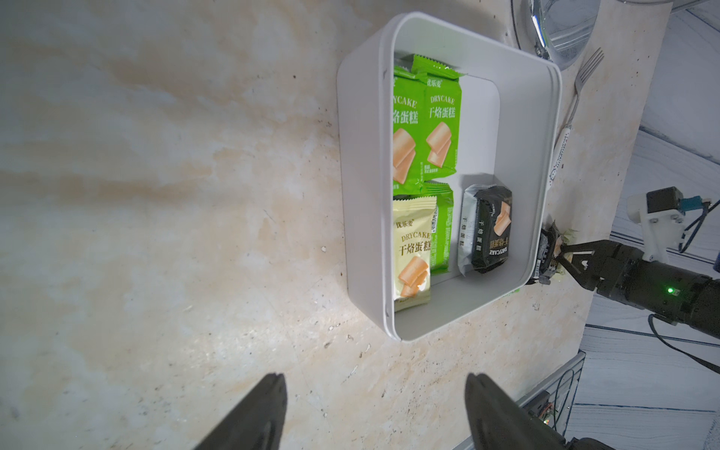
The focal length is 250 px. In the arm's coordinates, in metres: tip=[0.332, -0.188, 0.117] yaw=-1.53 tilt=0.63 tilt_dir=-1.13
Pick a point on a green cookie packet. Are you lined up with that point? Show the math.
Green cookie packet: pixel (443, 92)
Where the gripper would land if lowered vertically: (285, 281)
Offset right in the picture ≈ 0.117 m
Offset up in the picture ≈ 0.122 m
Picture right, in the arm's axes = (cos(yaw), sin(yaw)) = (cos(-1.53), sin(-1.53)) = (0.041, -0.999)
Picture up, in the arm's axes = (-sin(yaw), cos(yaw)) = (0.999, 0.041)
Move = offset right × picture right + offset up × picture up = 0.117 × (0.041, -0.999) + 0.122 × (0.999, 0.041) = (0.127, -0.112) m
Target = tip + move = (0.332, -0.188) + (0.127, -0.112) = (0.459, -0.300) m
Distance to move = √(0.127² + (-0.112)²) = 0.169 m
Lined up (within 0.02 m)? 0.169 ≥ 0.02, so no
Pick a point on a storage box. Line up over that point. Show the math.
Storage box: pixel (511, 81)
Where the gripper would land if lowered vertically: (285, 281)
Offset right in the picture ≈ 0.195 m
Offset up in the picture ≈ 0.140 m
Picture right, in the arm's axes = (cos(yaw), sin(yaw)) = (cos(-1.53), sin(-1.53)) = (0.041, -0.999)
Picture up, in the arm's axes = (-sin(yaw), cos(yaw)) = (0.999, 0.041)
Move = offset right × picture right + offset up × picture up = 0.195 × (0.041, -0.999) + 0.140 × (0.999, 0.041) = (0.148, -0.189) m
Target = tip + move = (0.332, -0.188) + (0.148, -0.189) = (0.480, -0.377) m
Distance to move = √(0.148² + (-0.189)²) = 0.240 m
Lined up before moving (within 0.02 m)? 0.240 ≥ 0.02, so no
